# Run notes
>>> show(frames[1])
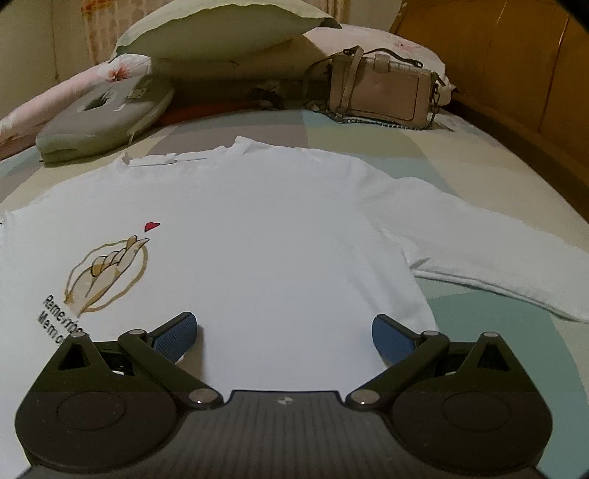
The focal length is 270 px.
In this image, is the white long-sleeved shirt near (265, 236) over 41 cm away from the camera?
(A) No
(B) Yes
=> (A) No
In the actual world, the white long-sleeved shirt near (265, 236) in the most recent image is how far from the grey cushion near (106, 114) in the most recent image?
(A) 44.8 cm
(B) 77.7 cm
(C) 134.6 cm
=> (A) 44.8 cm
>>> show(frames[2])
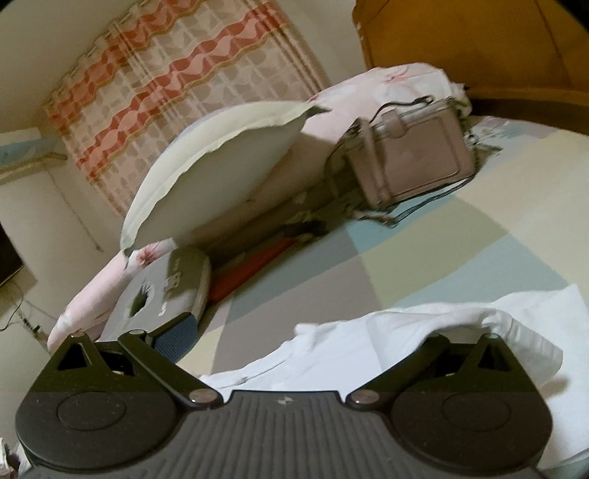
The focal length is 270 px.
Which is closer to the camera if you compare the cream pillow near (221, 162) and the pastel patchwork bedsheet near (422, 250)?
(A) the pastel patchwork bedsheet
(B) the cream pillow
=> (A) the pastel patchwork bedsheet
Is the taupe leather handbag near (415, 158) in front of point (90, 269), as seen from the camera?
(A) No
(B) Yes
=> (B) Yes
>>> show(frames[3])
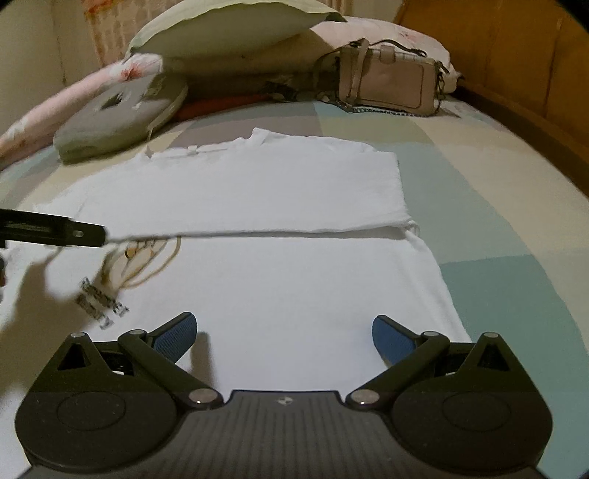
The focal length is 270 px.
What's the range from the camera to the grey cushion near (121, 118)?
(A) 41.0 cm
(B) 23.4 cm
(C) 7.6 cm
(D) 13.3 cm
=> (A) 41.0 cm
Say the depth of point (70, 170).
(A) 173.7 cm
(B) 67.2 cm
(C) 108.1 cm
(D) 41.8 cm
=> (D) 41.8 cm
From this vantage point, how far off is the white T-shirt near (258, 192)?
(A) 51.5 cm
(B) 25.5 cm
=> (B) 25.5 cm
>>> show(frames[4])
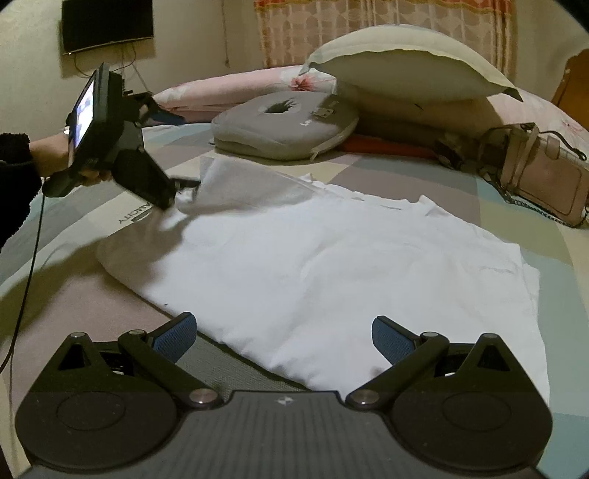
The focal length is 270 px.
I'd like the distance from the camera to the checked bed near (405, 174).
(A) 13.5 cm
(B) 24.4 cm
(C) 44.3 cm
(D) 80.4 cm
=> (C) 44.3 cm
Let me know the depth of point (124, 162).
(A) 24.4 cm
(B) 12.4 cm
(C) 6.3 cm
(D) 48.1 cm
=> (A) 24.4 cm
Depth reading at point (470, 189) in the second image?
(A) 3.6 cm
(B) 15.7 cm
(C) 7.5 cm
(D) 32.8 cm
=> (D) 32.8 cm
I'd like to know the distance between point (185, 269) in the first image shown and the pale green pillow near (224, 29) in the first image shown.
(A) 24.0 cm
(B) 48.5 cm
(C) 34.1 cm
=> (B) 48.5 cm
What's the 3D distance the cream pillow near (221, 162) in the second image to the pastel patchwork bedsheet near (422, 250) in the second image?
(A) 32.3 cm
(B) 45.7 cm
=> (A) 32.3 cm
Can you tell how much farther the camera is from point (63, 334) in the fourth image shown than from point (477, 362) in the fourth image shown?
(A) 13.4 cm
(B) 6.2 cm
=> (A) 13.4 cm
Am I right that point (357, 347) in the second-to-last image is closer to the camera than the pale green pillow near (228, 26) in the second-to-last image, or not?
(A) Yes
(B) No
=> (A) Yes
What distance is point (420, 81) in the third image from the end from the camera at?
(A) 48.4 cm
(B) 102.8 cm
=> (A) 48.4 cm
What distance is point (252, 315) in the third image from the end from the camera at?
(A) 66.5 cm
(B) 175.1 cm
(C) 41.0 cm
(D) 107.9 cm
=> (C) 41.0 cm
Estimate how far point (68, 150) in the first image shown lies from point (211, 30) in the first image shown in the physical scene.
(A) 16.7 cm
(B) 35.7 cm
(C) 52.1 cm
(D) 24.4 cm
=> (B) 35.7 cm
